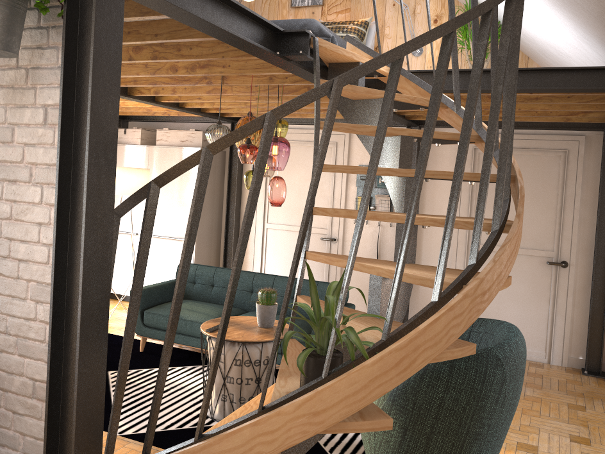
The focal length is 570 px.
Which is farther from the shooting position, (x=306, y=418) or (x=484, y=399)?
(x=484, y=399)

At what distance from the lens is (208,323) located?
13.9 feet

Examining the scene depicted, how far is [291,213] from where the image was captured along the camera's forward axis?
271 inches

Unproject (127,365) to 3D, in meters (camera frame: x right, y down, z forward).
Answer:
(-0.67, 0.53, 2.21)

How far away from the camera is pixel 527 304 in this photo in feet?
19.2

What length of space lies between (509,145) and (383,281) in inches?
34.2

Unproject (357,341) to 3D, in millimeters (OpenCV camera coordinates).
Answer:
(194, 400, 2010)

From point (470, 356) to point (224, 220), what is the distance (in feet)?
15.8

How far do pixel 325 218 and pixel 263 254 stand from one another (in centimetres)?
95

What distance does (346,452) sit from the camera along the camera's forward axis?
367 cm

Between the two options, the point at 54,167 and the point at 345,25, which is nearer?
the point at 54,167

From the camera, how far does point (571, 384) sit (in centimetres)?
521

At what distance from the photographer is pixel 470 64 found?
17.7 ft

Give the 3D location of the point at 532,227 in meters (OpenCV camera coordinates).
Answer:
(2.34, 0.01, 5.78)

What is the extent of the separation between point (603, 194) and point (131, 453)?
4.69m

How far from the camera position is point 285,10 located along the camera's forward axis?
6.73 m

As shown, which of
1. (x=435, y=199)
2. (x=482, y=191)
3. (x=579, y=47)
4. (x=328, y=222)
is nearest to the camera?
(x=482, y=191)

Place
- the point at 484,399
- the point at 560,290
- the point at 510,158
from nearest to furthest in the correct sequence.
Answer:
the point at 510,158 < the point at 484,399 < the point at 560,290

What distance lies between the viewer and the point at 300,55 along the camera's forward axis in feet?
9.73

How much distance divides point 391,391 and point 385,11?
448cm

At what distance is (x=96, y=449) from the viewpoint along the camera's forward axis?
2015 mm

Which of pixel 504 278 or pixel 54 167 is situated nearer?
pixel 54 167

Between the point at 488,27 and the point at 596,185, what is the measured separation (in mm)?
4015
